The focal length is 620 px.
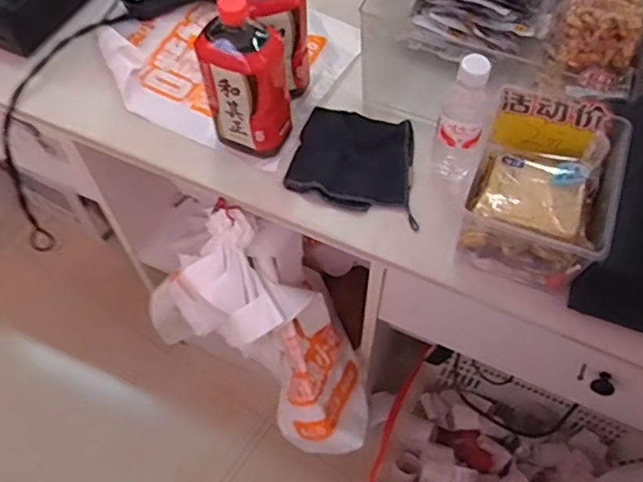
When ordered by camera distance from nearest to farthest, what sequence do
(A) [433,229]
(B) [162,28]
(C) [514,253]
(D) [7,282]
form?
(C) [514,253] < (A) [433,229] < (B) [162,28] < (D) [7,282]

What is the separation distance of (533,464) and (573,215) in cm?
73.5

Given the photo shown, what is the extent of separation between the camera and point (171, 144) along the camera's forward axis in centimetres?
79.0

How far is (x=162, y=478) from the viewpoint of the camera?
130.4 cm

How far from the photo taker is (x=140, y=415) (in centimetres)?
136.4

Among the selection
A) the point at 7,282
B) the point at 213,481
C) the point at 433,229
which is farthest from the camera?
the point at 7,282

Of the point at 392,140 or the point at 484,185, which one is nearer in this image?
the point at 484,185

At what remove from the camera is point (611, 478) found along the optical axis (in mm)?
1044

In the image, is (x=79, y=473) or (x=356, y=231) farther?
(x=79, y=473)

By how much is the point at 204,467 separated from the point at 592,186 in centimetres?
98.3

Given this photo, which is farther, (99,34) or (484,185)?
(99,34)

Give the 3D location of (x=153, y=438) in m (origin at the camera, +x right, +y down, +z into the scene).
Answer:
(-0.356, 0.420, 1.341)

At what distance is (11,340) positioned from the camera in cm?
147.1

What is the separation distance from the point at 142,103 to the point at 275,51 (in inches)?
9.11

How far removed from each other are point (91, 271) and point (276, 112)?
94.9cm

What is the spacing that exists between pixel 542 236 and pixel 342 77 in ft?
1.20

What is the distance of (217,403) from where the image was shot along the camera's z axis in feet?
4.36

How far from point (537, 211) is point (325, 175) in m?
0.26

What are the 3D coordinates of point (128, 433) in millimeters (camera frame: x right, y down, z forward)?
(-411, 412, 1354)

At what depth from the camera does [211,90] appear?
69.4 centimetres

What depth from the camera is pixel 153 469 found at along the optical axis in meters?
1.31

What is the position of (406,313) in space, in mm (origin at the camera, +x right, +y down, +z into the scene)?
(112, 96, 812)

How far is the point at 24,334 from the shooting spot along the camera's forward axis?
1536mm
